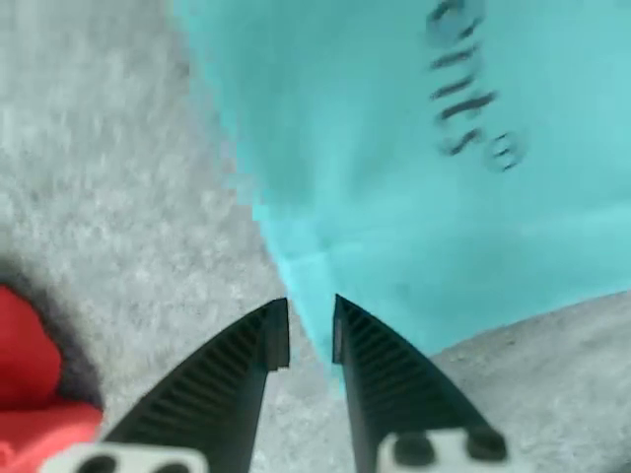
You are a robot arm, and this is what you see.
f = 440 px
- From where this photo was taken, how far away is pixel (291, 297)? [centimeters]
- About 17.7 centimeters.
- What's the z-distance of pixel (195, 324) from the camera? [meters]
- About 0.181 meters.
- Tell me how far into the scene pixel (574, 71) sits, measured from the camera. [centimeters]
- About 13.6 centimeters.
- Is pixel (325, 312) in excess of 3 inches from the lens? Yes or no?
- Yes.
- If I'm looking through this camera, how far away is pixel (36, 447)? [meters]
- About 0.152 meters.
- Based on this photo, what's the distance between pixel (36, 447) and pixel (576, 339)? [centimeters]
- About 21.9 centimeters.
